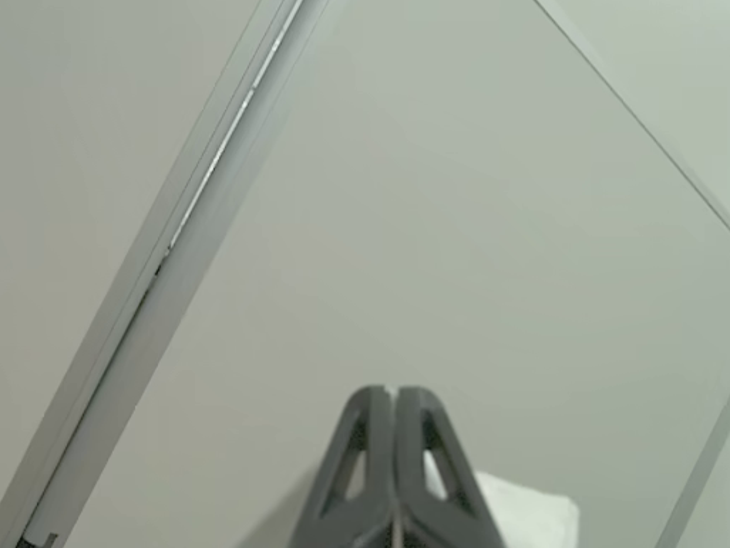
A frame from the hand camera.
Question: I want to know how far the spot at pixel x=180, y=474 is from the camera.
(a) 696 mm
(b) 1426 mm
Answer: (a)

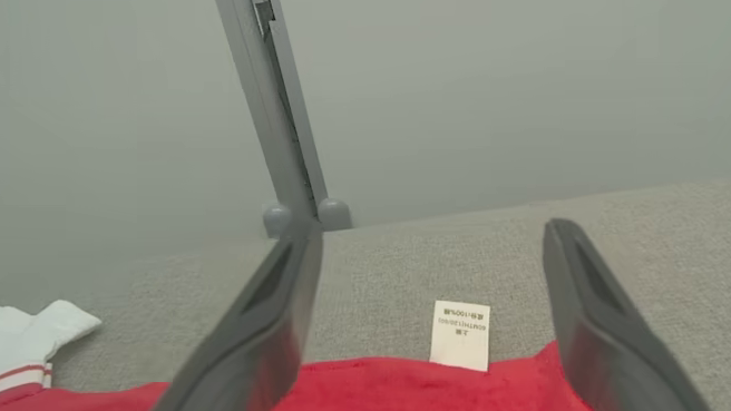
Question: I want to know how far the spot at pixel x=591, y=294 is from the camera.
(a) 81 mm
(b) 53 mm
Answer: (a)

